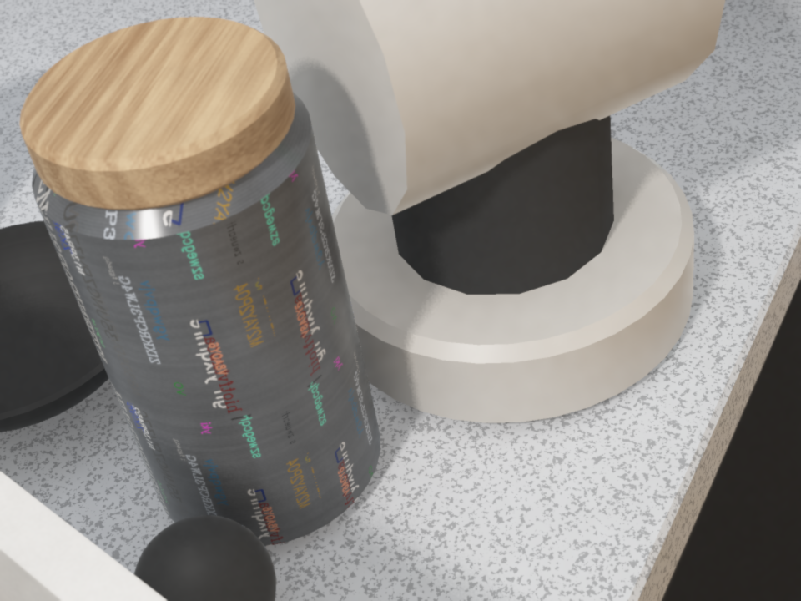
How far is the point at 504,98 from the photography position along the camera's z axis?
0.340 meters

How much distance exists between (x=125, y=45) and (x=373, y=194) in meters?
0.083

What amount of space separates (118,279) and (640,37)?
15.6 centimetres

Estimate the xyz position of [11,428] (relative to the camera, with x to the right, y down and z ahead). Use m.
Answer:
(-0.128, 0.042, 0.419)

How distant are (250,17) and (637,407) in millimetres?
323

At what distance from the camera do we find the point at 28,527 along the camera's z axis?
9.82 inches

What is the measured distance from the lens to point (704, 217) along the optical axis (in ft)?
1.562

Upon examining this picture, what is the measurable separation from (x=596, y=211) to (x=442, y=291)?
0.181 ft

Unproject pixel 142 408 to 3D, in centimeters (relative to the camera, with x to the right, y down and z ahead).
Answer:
(-7.1, 3.0, 35.2)

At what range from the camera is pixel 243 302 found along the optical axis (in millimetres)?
322

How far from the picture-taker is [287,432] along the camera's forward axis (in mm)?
355

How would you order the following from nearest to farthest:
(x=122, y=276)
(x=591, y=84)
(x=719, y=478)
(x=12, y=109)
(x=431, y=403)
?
(x=122, y=276) < (x=591, y=84) < (x=431, y=403) < (x=12, y=109) < (x=719, y=478)

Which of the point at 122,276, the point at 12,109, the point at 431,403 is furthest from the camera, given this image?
the point at 12,109

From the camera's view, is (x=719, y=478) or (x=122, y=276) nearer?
(x=122, y=276)

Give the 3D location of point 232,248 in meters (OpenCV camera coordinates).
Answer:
(-0.041, -0.013, 0.311)

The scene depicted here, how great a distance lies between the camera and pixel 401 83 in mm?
323

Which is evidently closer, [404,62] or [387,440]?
[404,62]

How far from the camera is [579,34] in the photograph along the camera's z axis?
13.45 inches

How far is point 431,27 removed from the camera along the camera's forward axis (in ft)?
1.057

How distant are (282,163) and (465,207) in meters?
0.086

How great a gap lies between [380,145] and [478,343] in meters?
0.076

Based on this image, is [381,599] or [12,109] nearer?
[381,599]

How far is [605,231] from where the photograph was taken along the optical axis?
417mm
